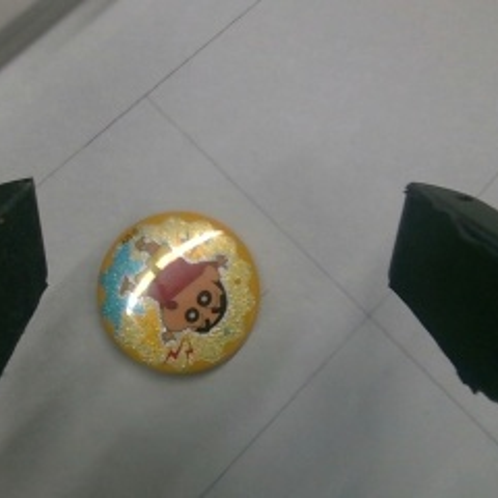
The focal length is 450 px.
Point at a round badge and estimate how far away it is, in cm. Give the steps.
Location: (177, 285)
Opposite edges: (98, 292), (258, 292)
Apparent size = 258 - 98 = 160 px
Real size ≈ 4.3 cm
Depth = focal length · real size / apparent size = 450 · 4.3 / 160 = 12.1 cm
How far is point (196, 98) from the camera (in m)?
0.139
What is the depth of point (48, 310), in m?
0.124
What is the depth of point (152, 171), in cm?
13.4
